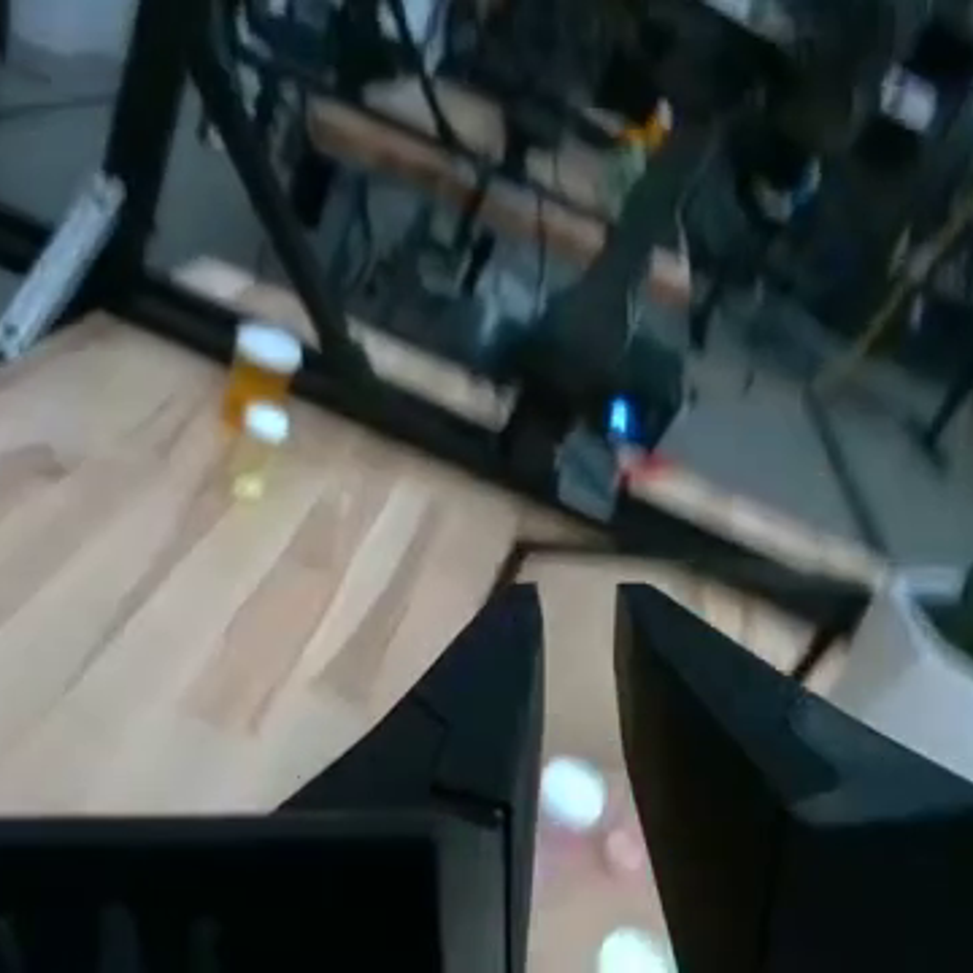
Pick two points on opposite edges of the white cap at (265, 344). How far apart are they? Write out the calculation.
Real span ≈ 4.6 cm
Opposite edges: (236, 335), (301, 356)
Span in pixels = √((301 - 236)² + (356 - 335)²) = 68 px
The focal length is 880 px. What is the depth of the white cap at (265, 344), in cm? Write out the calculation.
Depth = focal length · real span / span in pixels = 880 · 4.6 / 68 = 59.5 cm
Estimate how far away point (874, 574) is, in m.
0.86
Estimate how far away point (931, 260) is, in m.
4.02
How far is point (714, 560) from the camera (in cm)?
73.7
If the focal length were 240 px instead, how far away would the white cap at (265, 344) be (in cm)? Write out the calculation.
Depth = focal length · real span / span in pixels = 240 · 4.6 / 68 = 16.2 cm
